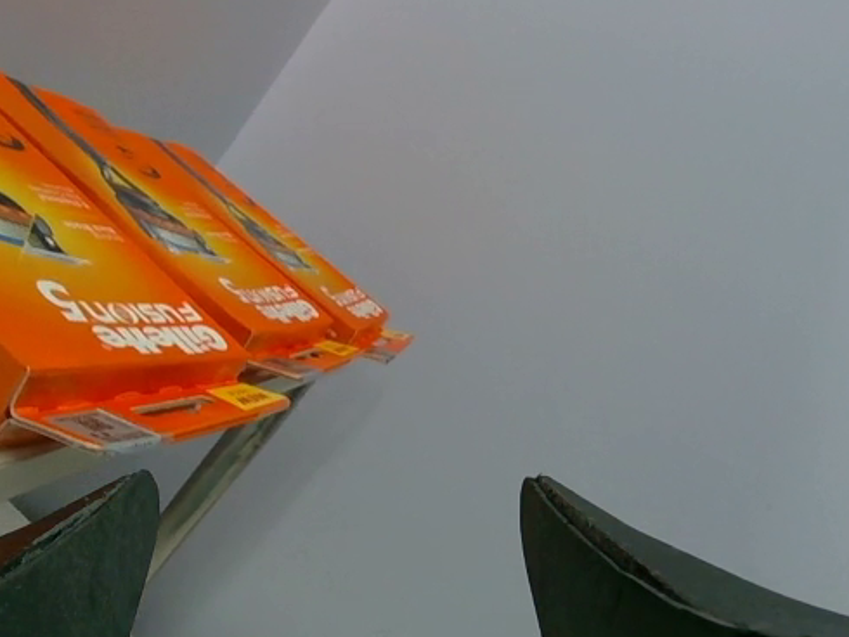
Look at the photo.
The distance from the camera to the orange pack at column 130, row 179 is 31.0 cm.
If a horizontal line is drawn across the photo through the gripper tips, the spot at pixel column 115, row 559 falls below it.
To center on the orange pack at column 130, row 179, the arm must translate left.
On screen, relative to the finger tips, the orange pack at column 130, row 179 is higher.
